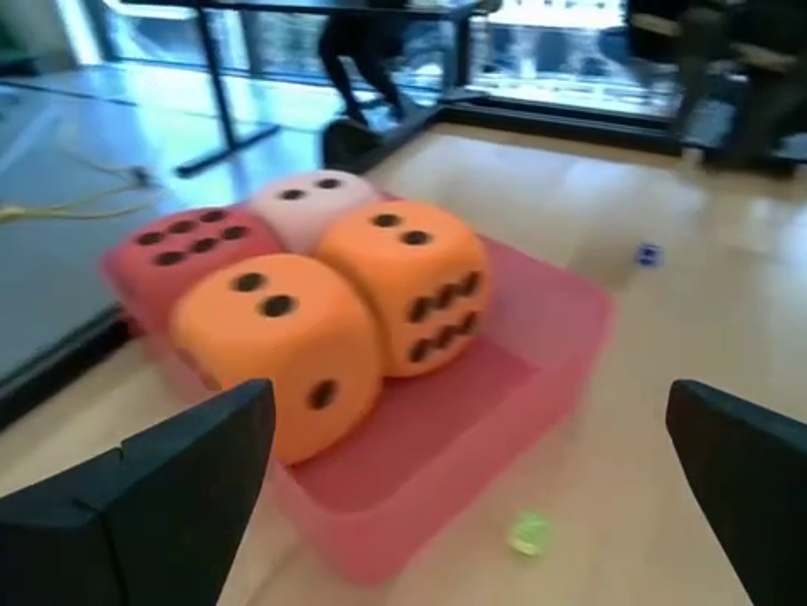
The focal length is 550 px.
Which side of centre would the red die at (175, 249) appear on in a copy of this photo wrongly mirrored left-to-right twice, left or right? left
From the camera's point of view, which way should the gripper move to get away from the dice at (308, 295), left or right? right
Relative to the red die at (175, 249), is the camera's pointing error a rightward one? yes
